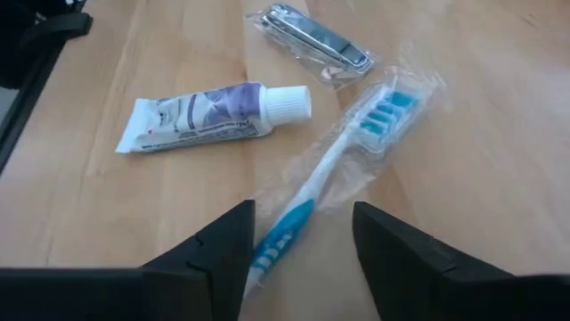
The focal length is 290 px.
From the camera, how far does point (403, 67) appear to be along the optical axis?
149 mm

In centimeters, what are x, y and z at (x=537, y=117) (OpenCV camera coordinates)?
(10.7, -1.9, 12.0)

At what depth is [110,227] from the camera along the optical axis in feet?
0.431

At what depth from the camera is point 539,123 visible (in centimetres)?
11.8

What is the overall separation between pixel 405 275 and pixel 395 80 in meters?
0.105

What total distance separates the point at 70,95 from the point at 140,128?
8.7cm

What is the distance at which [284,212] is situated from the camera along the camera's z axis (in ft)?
0.382

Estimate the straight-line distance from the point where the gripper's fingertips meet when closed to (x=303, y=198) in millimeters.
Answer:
8

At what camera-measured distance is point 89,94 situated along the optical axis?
0.189 metres

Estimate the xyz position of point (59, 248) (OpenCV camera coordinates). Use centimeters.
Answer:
(-10.2, 3.9, 13.1)

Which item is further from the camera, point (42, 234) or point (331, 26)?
point (331, 26)

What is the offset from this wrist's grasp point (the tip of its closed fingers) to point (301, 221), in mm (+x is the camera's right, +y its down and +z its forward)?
(-4, 4, 2)

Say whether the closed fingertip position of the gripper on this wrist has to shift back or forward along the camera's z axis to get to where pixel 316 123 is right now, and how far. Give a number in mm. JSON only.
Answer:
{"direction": "forward", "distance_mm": 31}

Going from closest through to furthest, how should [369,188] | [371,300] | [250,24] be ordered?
1. [371,300]
2. [369,188]
3. [250,24]

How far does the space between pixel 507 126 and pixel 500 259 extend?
58 millimetres

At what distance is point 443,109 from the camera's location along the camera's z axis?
13.1 cm

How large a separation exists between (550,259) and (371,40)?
0.129 m

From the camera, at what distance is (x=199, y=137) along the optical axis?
13.8 centimetres

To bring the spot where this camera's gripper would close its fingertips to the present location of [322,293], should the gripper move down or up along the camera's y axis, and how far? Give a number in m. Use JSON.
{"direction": "down", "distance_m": 0.027}

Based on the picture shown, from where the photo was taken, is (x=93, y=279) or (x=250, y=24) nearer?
(x=93, y=279)

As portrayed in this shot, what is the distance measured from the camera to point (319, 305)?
99 mm

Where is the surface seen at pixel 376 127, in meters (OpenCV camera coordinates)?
(0.038, -0.014, 0.118)

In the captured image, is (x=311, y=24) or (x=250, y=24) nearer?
(x=311, y=24)

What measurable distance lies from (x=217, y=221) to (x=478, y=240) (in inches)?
3.50

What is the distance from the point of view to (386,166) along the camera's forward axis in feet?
0.398

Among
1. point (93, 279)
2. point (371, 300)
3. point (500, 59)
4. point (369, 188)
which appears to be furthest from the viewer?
point (500, 59)
